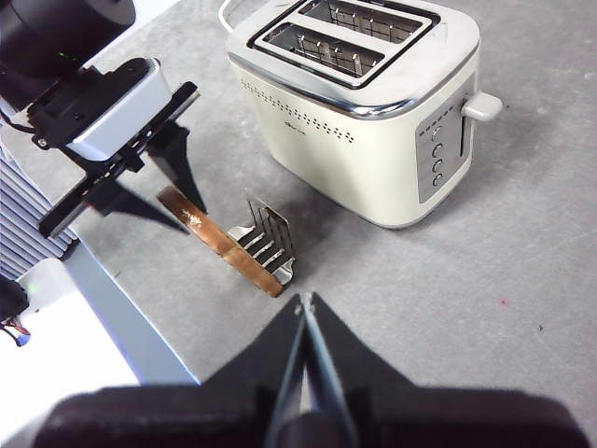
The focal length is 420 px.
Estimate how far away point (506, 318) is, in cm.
39.0
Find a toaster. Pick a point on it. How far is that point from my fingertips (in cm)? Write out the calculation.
Where the fingertips would meet: pixel (309, 323), depth ≈ 12.3 cm
Toaster: pixel (367, 102), depth ≈ 33.8 cm
Ahead = object depth - fingertip depth = 33.8 - 12.3 = 21.5 cm
Right of the fingertips ≈ 4.9 cm
Down from the fingertips ≈ -12.6 cm
Distance = √(ahead² + right² + down²) = √(21.5² + 4.9² + (-12.6)²) = 25.4 cm
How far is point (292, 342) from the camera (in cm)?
9.6
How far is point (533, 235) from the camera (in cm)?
43.1
